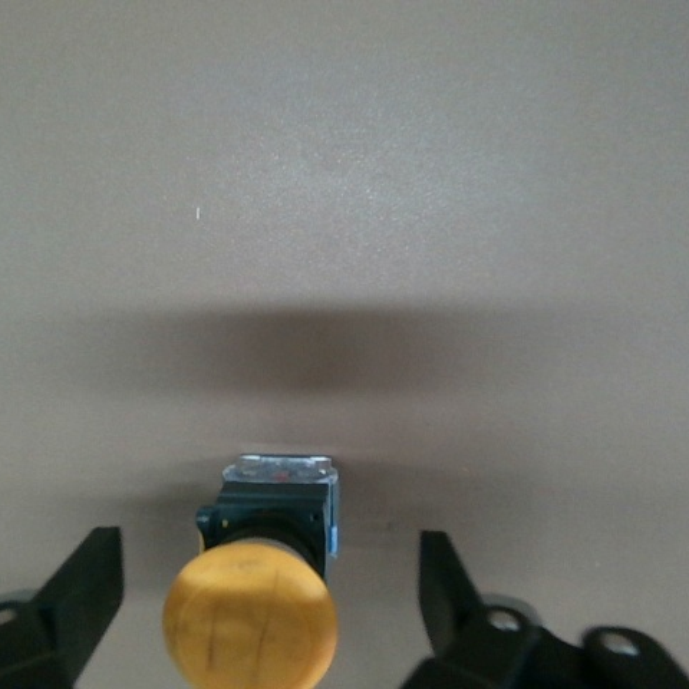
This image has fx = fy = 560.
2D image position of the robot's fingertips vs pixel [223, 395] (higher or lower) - lower
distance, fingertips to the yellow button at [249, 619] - 2 in
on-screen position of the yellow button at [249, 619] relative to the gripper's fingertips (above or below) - below
